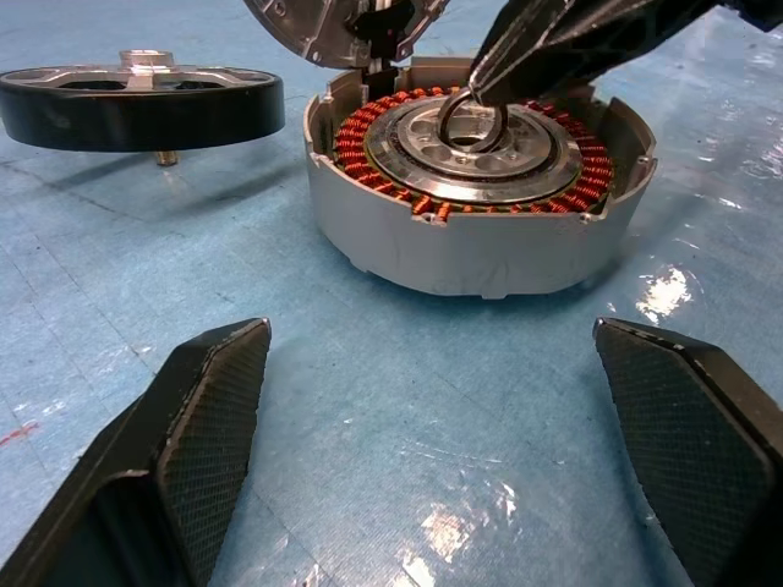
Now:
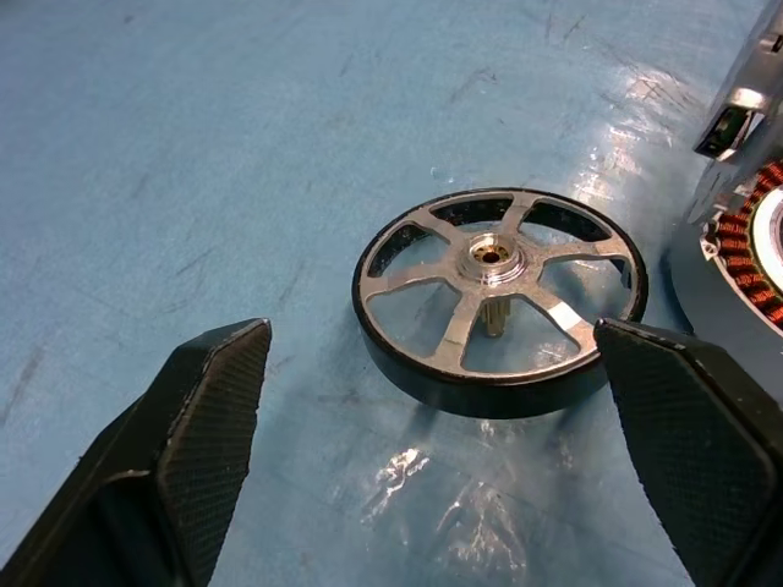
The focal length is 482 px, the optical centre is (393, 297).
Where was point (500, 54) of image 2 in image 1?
hidden
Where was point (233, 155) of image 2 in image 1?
[92, 34]
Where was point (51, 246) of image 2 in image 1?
out of view
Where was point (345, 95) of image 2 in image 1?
[212, 29]
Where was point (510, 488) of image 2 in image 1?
[47, 240]
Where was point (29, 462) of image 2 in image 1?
out of view
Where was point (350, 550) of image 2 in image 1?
out of view
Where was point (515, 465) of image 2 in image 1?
[70, 229]
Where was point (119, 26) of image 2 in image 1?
out of view
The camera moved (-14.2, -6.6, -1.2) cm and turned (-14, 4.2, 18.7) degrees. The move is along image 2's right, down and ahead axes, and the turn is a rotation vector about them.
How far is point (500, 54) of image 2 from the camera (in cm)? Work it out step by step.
Same point in image 1: hidden, so can't triangulate
Depth by eye ~ 22.7 cm
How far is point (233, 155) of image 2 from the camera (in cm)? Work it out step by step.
Same point in image 1: (92, 34)
Lens distortion: too large to triangulate
Depth by eye ~ 20.4 cm
